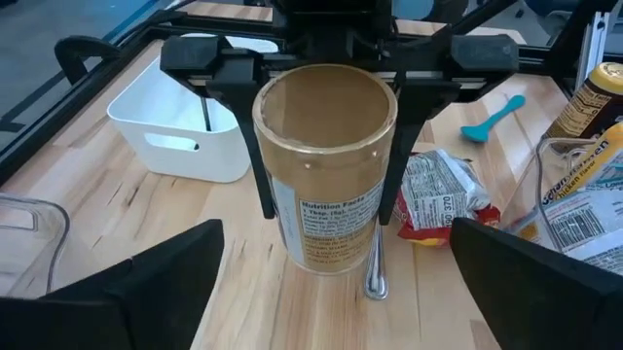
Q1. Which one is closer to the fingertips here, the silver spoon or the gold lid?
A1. silver spoon

